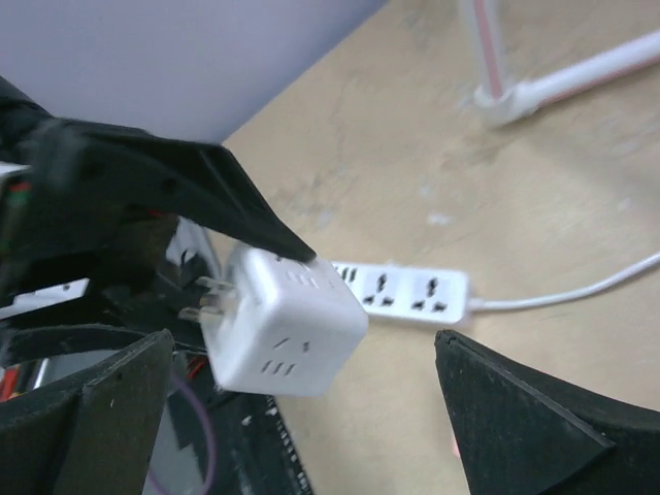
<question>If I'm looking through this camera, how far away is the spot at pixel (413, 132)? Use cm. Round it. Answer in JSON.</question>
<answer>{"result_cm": 53}</answer>
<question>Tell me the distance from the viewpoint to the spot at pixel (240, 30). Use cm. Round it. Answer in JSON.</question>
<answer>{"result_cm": 60}</answer>
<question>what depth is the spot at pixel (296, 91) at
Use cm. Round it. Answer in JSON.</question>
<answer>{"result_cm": 64}</answer>
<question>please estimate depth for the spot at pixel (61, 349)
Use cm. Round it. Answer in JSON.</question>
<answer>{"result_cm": 20}</answer>
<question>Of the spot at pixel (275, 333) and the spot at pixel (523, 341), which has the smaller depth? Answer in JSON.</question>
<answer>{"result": "spot at pixel (275, 333)"}</answer>
